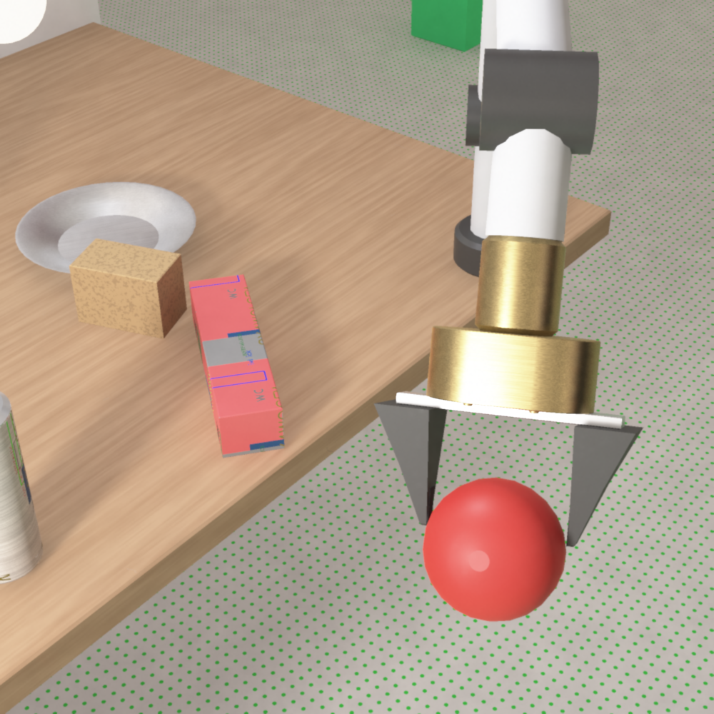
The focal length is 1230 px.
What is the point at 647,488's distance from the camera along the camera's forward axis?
1.846 m

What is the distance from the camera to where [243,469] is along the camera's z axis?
36.01 inches

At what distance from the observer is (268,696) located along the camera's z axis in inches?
60.99

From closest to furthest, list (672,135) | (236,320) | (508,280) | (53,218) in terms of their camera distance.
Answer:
(508,280) → (236,320) → (53,218) → (672,135)

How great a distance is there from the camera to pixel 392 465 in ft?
6.203

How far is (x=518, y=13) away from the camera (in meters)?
0.655

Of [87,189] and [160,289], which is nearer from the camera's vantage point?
[160,289]

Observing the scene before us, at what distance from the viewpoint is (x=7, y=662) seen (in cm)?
77.3

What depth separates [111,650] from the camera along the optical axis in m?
1.610

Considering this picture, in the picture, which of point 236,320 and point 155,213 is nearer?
point 236,320

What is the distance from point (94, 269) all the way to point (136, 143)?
34.4 centimetres

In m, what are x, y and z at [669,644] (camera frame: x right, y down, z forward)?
(0.408, 0.375, 1.611)

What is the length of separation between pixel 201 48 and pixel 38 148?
1.929 meters

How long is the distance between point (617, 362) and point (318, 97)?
117.0cm

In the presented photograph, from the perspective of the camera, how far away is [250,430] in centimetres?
91.4

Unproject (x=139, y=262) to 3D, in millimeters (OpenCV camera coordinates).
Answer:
(-182, -79, 1034)

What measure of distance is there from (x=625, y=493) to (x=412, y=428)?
1266 mm

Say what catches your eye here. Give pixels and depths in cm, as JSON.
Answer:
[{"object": "plate", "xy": [103, 218], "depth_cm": 119.8}]
